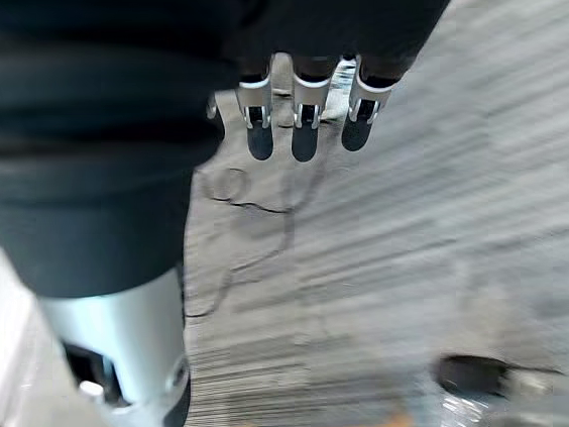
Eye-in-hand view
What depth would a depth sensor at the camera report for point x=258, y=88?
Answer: Its depth is about 14.7 centimeters.
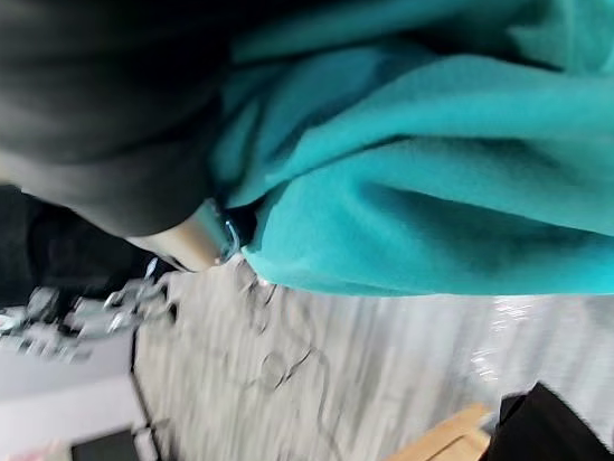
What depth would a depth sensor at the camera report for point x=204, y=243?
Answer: Its depth is about 6.7 centimeters.
